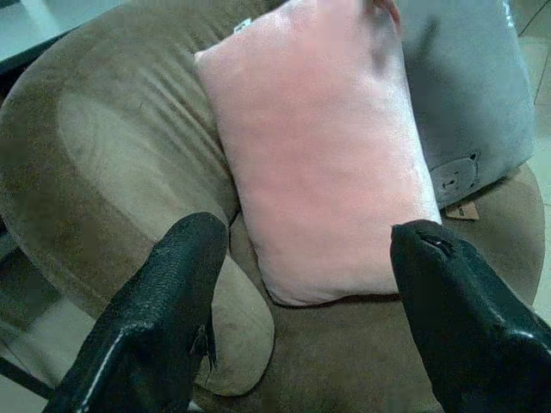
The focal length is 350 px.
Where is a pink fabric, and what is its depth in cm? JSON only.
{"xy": [306, 86], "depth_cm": 37.9}
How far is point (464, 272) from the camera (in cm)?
6.9
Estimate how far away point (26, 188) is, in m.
0.344
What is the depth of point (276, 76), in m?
0.388
